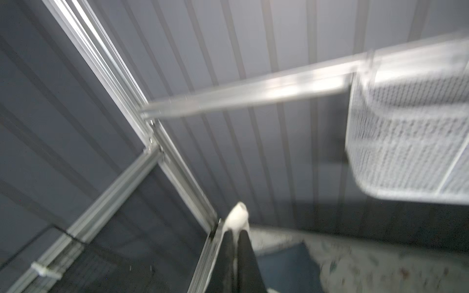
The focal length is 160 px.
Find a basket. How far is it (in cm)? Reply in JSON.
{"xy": [408, 137], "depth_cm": 15.3}
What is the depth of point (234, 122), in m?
0.359
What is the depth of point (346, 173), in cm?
35.8
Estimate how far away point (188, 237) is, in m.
0.561
